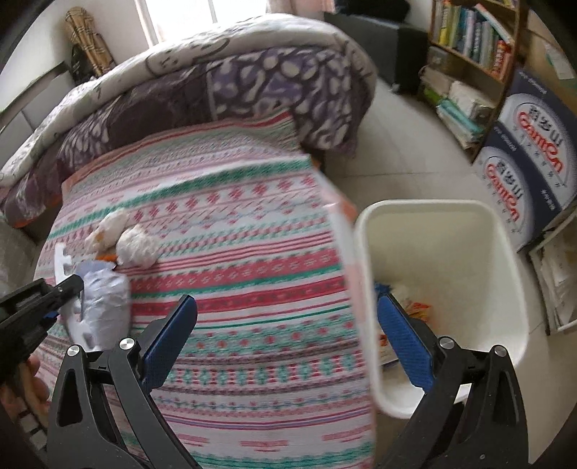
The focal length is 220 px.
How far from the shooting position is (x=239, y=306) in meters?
0.191

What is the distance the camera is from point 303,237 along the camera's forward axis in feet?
0.716

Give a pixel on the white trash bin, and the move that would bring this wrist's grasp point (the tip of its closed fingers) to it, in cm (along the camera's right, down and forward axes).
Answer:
(444, 224), offset (20.3, -5.2, 11.2)

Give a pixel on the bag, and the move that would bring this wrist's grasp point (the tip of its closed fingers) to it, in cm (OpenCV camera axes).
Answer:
[105, 296], offset (-16.6, 1.8, 1.4)

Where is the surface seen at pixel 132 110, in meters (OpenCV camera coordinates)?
(-0.331, -0.265, 0.326)

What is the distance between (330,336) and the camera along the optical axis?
168 millimetres

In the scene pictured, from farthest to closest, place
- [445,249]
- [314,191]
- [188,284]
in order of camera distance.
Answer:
1. [445,249]
2. [314,191]
3. [188,284]

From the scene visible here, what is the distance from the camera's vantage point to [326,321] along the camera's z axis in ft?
0.575

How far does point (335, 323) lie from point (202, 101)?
0.418 meters

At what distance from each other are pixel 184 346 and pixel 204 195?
173mm

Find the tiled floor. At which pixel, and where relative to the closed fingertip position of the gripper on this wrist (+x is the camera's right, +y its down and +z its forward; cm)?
(400, 141), offset (40.4, -37.8, 55.1)

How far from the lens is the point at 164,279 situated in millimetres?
209

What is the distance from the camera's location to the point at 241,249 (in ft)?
0.714

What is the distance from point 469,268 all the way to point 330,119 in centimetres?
34.2

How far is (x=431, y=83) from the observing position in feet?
2.189

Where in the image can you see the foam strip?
(61, 260)

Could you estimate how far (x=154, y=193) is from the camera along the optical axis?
0.261 metres

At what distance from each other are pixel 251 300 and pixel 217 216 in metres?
0.104

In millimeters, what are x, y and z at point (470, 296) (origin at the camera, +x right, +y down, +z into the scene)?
(289, 97, 255)

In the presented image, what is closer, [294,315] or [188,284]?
[294,315]

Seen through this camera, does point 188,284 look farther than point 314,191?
No

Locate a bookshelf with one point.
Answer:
(469,40)
